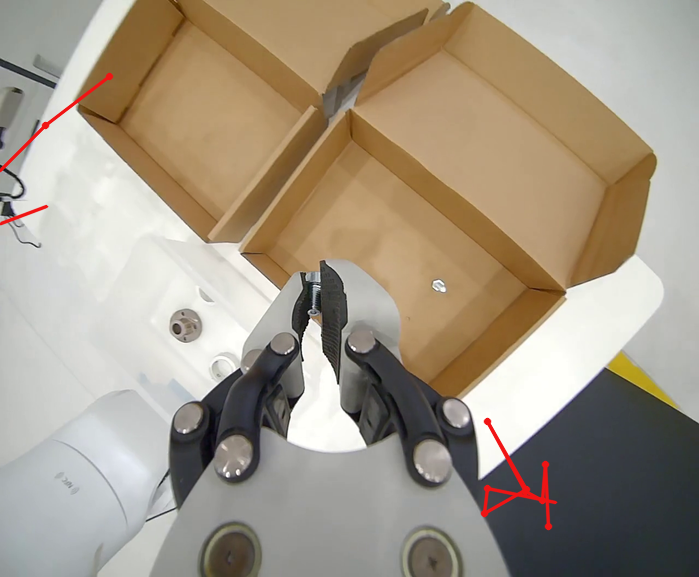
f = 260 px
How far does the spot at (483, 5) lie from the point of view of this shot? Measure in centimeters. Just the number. 33.9
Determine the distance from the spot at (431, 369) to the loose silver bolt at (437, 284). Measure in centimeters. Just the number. 12.3
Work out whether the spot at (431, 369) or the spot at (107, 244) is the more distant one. spot at (107, 244)
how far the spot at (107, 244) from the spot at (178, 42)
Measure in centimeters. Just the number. 34.9
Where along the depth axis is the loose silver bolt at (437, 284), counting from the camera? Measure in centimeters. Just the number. 35.2
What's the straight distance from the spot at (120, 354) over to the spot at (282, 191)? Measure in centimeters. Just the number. 33.4
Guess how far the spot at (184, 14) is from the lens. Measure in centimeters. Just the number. 36.8
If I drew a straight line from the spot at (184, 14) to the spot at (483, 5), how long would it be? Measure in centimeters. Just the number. 44.6
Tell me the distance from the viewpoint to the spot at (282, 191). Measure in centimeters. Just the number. 31.5
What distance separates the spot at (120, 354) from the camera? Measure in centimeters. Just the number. 37.5
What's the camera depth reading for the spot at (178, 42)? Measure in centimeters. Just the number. 38.3
